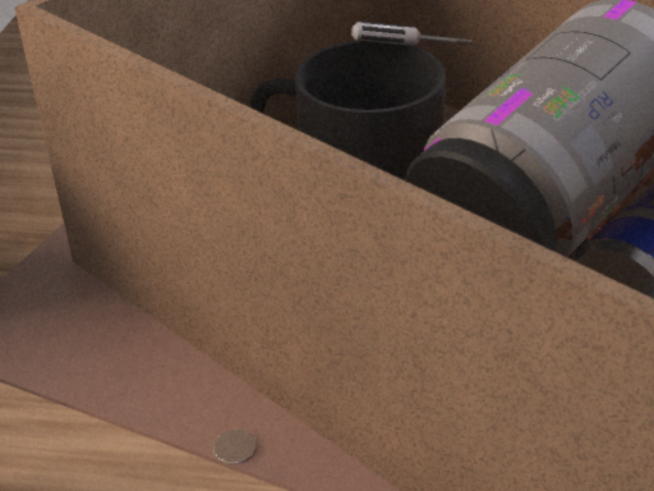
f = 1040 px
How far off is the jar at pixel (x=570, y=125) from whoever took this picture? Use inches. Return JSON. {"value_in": 18.6}
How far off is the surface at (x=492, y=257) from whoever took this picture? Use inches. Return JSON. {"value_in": 14.7}
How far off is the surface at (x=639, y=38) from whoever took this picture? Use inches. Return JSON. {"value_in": 19.9}
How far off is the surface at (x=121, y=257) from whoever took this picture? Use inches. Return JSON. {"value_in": 23.2}
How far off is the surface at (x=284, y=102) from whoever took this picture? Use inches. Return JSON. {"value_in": 28.3}
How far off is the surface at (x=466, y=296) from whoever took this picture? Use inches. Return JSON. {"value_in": 15.5}
